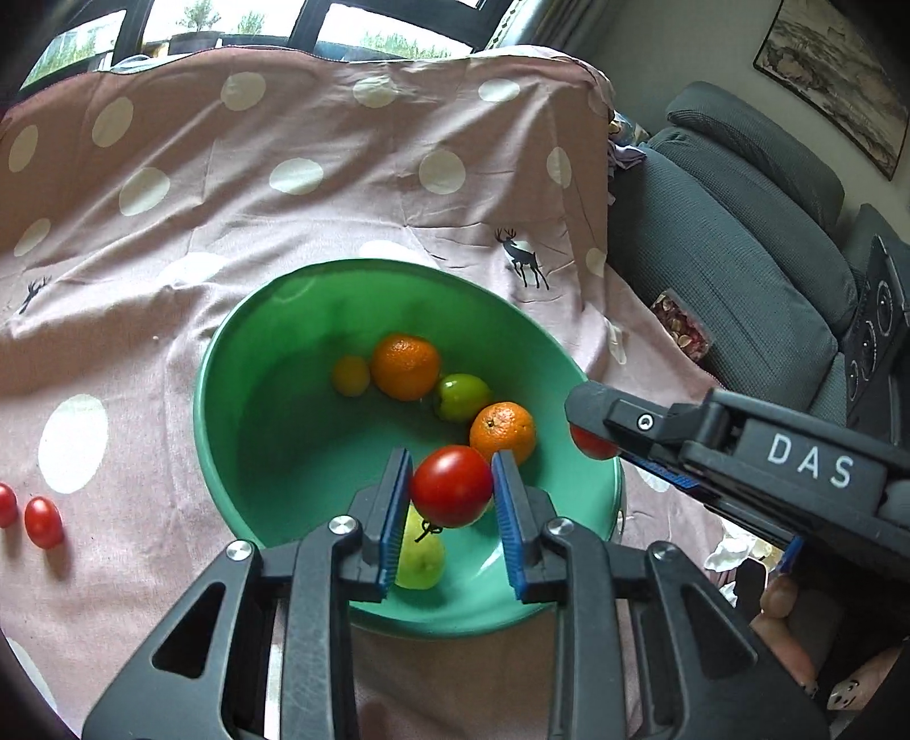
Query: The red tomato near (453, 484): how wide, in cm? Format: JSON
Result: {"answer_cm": 3.0}
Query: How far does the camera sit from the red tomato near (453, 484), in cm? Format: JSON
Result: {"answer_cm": 11.1}
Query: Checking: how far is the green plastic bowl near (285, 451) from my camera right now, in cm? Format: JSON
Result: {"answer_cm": 17.4}
